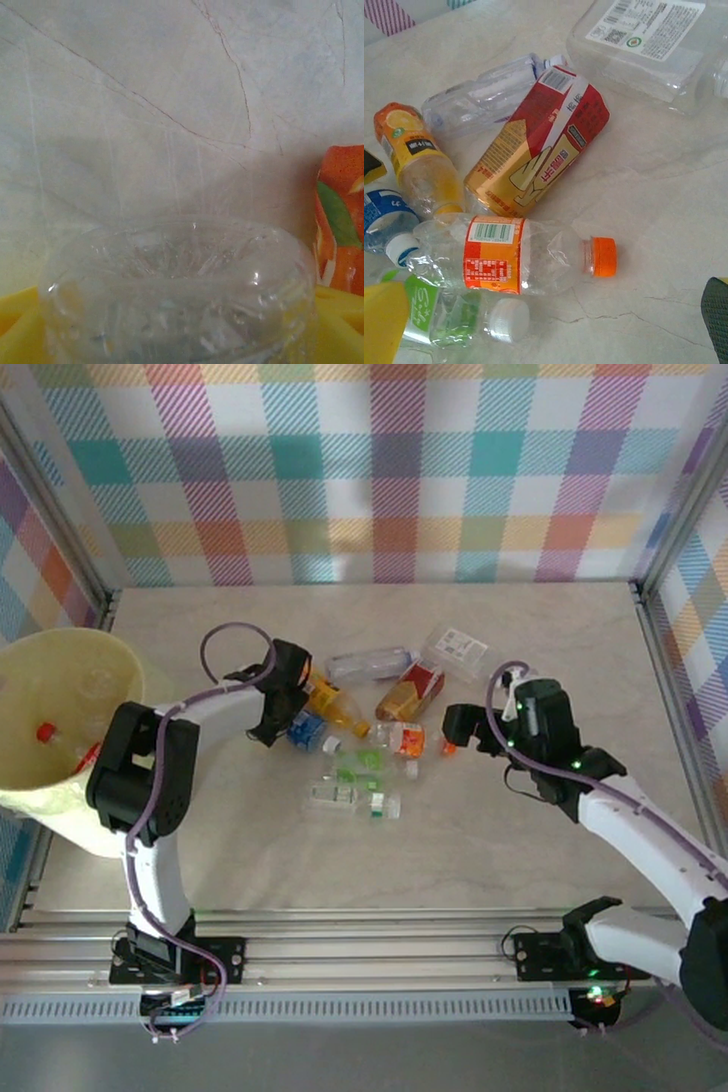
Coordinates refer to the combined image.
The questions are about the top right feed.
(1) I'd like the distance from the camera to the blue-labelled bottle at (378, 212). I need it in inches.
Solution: It's 12.3 inches away.
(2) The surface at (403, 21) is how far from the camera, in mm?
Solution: The surface at (403, 21) sits about 573 millimeters away.
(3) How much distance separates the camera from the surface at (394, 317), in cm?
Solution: Around 8.7 centimeters.
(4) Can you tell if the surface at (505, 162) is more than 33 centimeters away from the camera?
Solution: no
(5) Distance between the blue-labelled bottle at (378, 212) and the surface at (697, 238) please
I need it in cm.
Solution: About 30.5 centimeters, straight-line.
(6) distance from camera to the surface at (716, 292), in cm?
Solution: It's roughly 8.4 centimeters from the lens.
